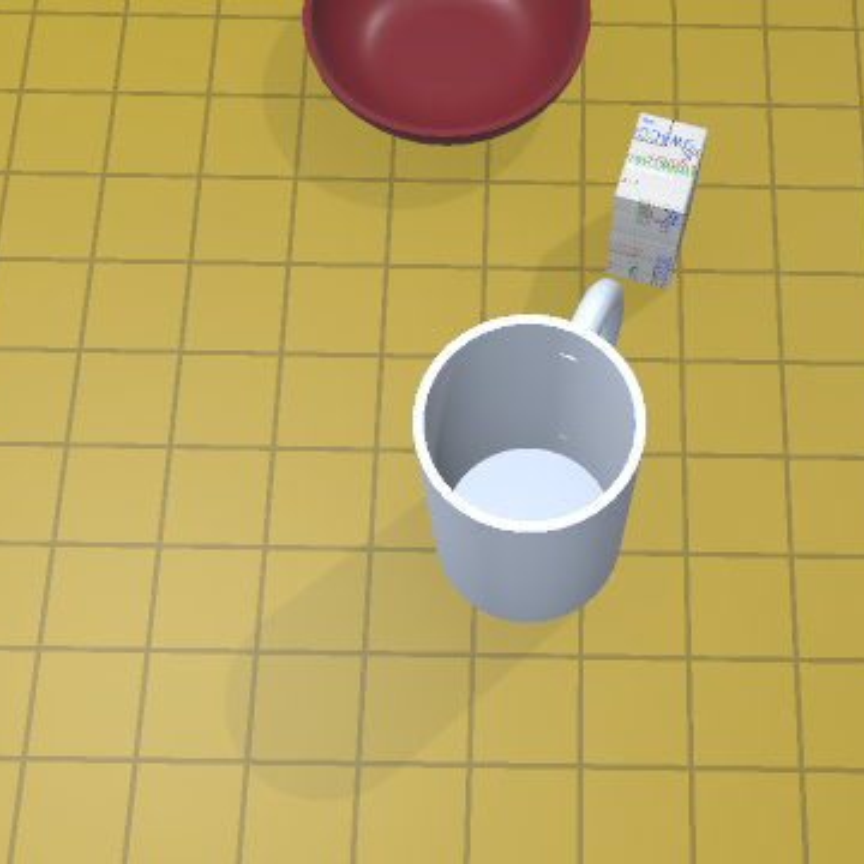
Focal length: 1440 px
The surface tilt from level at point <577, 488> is 0°.
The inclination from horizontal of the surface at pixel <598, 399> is 90°.
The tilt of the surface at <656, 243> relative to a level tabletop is 90°.
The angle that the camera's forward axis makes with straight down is 21°.
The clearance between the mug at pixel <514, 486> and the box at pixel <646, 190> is 0.038 metres.
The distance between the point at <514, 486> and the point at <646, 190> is 0.115 metres.
